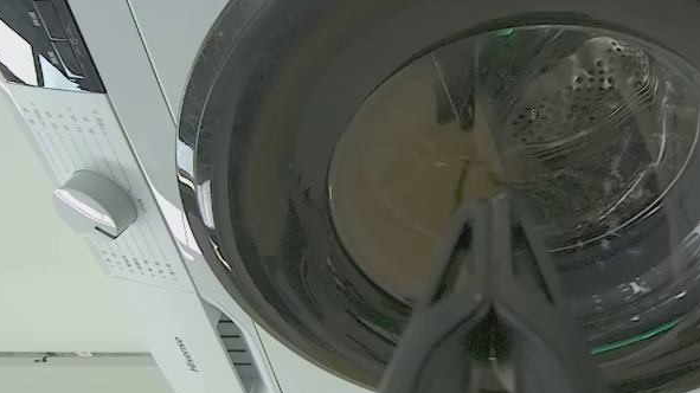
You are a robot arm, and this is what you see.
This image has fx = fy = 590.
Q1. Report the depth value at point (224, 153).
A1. 409 millimetres

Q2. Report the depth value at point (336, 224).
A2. 461 millimetres

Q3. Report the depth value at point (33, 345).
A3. 1680 millimetres

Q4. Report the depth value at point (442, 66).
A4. 375 millimetres

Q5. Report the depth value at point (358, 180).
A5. 446 millimetres

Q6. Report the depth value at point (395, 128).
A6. 419 millimetres

